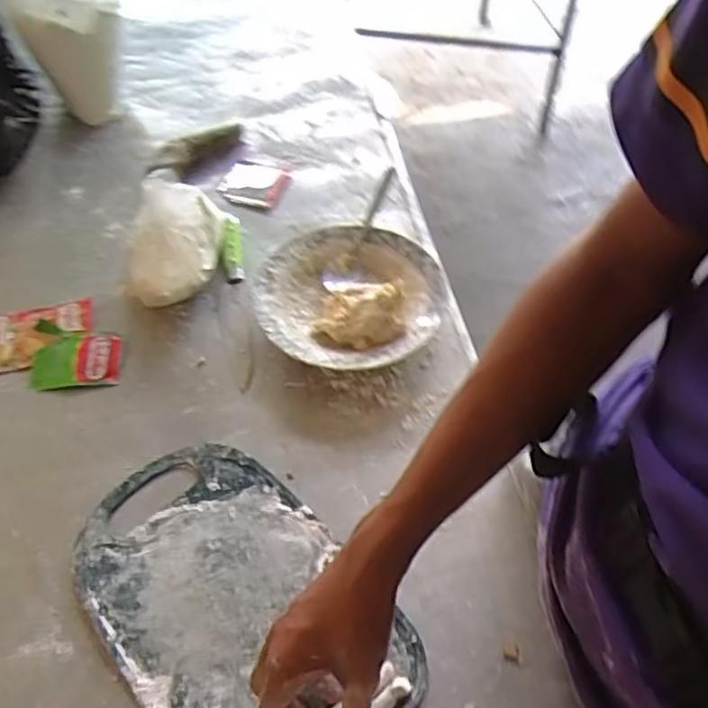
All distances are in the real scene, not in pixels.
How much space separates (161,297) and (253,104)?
427 millimetres

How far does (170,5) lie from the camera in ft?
3.47

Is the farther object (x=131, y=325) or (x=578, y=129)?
(x=578, y=129)

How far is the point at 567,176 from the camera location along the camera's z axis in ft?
6.28

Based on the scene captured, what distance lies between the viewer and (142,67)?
942mm

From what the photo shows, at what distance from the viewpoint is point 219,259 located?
0.74 m

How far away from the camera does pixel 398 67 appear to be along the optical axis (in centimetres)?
191.9

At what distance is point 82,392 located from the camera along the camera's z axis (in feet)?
2.12

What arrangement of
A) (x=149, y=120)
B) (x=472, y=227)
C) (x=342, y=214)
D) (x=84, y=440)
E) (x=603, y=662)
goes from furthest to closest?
(x=472, y=227) → (x=149, y=120) → (x=342, y=214) → (x=84, y=440) → (x=603, y=662)

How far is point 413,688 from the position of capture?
0.49 metres

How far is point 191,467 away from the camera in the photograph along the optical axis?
599 mm

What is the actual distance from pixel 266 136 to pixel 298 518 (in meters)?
0.56

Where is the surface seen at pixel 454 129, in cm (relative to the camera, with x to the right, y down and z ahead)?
(32.1, -71.9, 210.4)

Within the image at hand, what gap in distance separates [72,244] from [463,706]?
2.050 feet

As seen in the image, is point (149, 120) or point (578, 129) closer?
point (149, 120)

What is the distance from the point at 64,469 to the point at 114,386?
0.308ft

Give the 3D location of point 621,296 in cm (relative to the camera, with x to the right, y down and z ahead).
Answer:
(15.0, -3.2, 36.9)

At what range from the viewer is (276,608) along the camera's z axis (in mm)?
524

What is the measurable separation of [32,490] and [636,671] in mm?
501

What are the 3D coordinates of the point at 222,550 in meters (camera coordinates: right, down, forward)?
(-0.111, 0.165, 0.552)

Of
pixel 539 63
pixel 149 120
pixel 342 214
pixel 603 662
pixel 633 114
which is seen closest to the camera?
pixel 633 114

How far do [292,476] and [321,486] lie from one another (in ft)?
0.09

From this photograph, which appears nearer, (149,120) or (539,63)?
(149,120)
